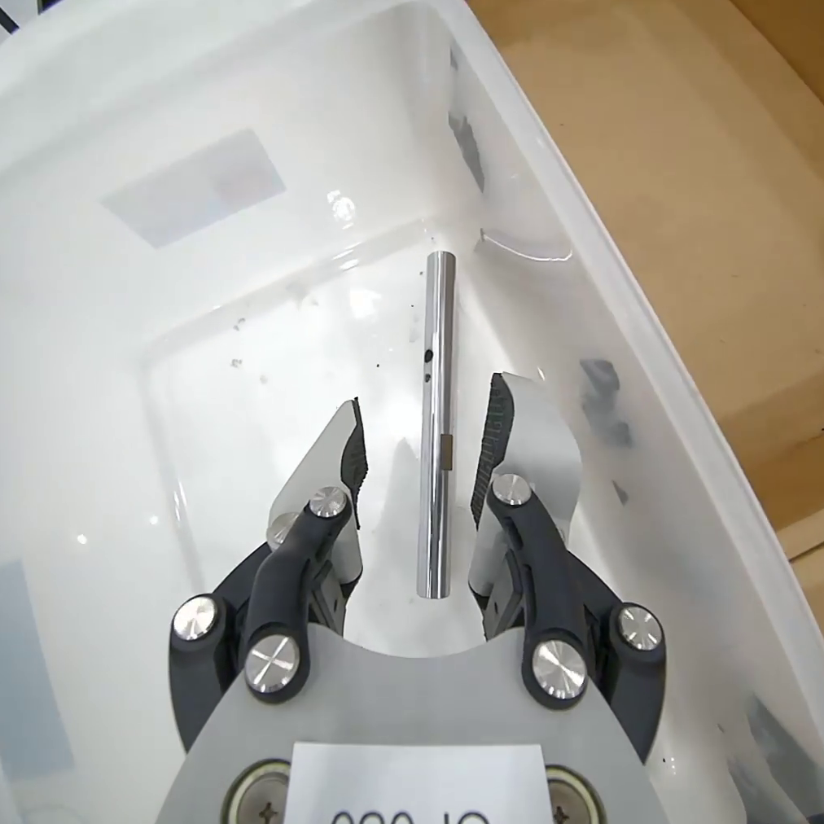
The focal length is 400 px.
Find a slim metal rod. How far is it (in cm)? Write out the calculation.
Pixel: (438, 438)
Opposite edges: (432, 598), (443, 251)
Size in pixels = sqrt((443 - 432)^2 + (598 - 251)^2) = 347 px
Real size ≈ 15.2 cm
Depth = focal length * real size / size in pixels = 400 * 15.2 / 347 = 17.5 cm
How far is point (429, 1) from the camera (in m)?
0.11
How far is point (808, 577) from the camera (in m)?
0.10
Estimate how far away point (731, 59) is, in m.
0.20
